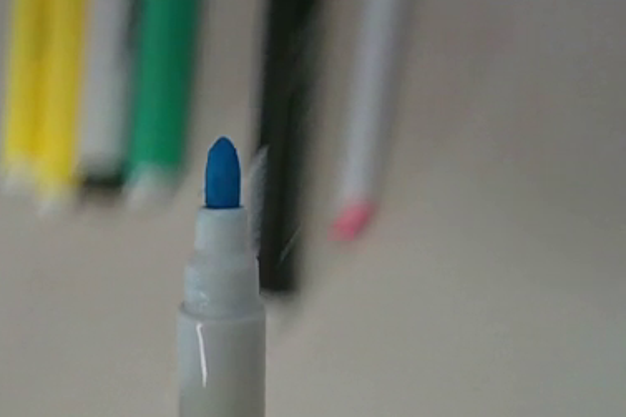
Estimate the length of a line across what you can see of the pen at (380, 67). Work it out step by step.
True span ≈ 1.1 cm
Edge pixels: (355, 63), (398, 70)
Span in the image = √((398 - 355)² + (70 - 63)²) = 44 px
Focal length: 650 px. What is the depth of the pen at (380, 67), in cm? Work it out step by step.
Depth = focal length × true span / span in the image = 650 × 1.1 / 44 = 16.3 cm
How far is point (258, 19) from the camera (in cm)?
18.0
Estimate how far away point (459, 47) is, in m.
0.157
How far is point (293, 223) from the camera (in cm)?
17.1
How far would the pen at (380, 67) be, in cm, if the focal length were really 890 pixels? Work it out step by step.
Depth = focal length × true span / span in the image = 890 × 1.1 / 44 = 22.3 cm
